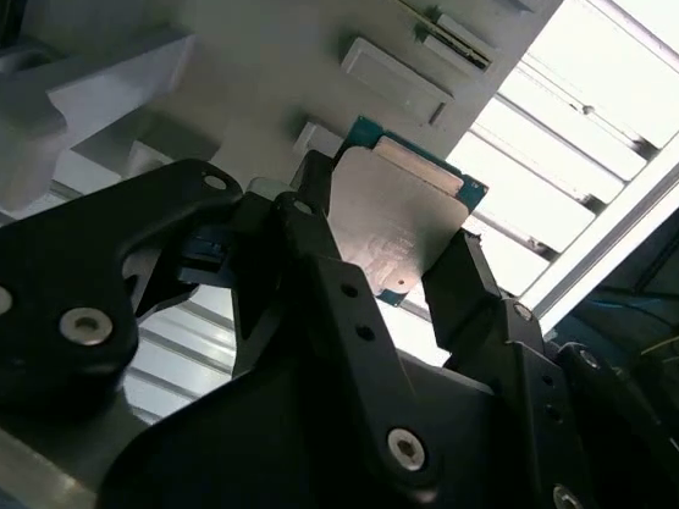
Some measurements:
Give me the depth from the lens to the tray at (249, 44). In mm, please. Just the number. 235
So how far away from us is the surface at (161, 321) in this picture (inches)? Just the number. 13.4
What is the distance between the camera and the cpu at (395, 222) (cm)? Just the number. 14.4
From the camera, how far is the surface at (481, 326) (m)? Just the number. 0.122
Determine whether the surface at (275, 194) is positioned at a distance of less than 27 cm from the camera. yes
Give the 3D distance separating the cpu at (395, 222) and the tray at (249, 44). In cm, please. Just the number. 14.4
